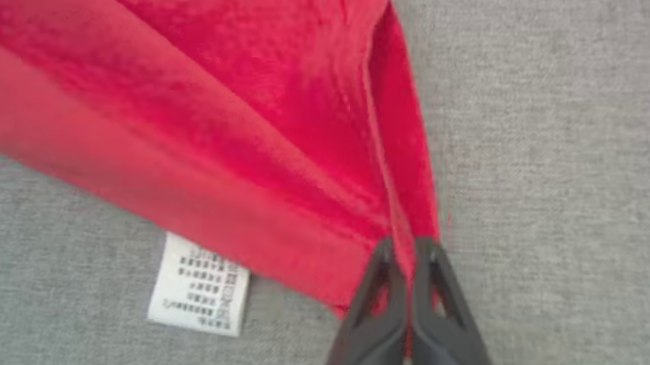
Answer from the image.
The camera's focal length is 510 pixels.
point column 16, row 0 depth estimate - 0.178 meters.
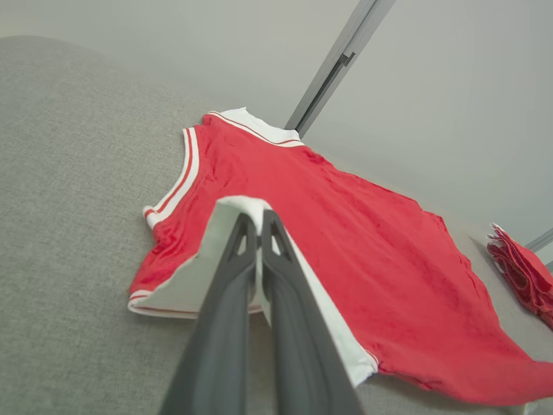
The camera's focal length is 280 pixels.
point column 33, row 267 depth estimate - 0.164 meters.
